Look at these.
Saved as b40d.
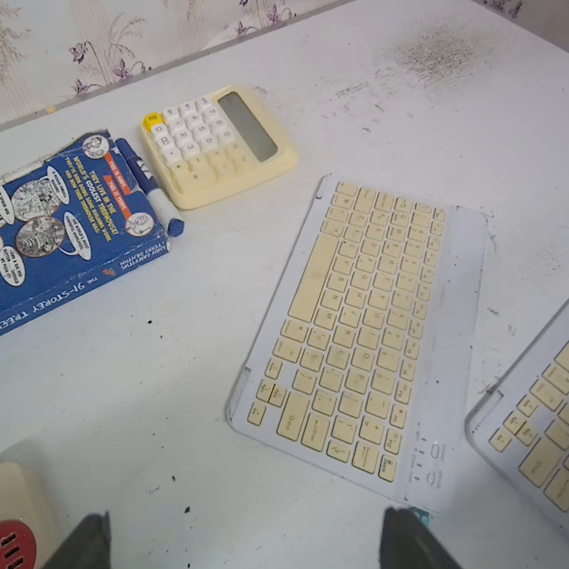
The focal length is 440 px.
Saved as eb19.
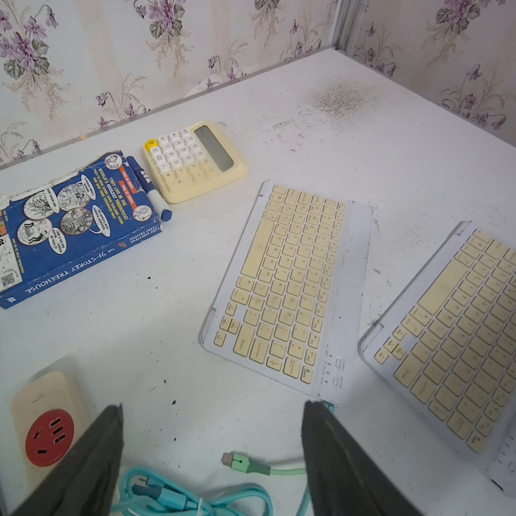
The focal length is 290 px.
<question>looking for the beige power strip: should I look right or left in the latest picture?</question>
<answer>left</answer>
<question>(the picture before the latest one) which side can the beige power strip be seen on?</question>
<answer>left</answer>
